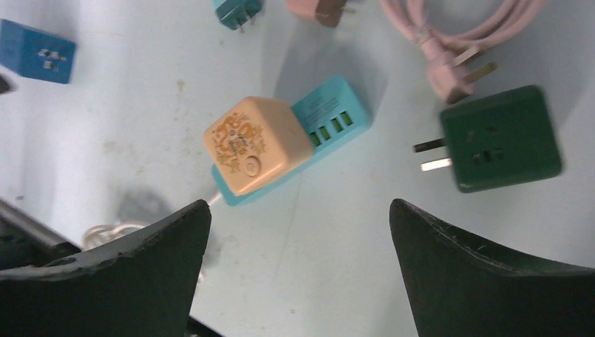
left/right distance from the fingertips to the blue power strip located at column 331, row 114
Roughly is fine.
Right by 0.03 meters
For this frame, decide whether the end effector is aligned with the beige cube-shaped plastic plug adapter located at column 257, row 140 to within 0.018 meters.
No
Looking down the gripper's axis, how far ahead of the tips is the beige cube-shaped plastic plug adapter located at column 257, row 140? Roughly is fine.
0.07 meters
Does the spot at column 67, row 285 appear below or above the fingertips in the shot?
Below
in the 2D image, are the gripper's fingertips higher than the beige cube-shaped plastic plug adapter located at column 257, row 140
No
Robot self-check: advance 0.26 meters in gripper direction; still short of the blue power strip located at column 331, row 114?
No
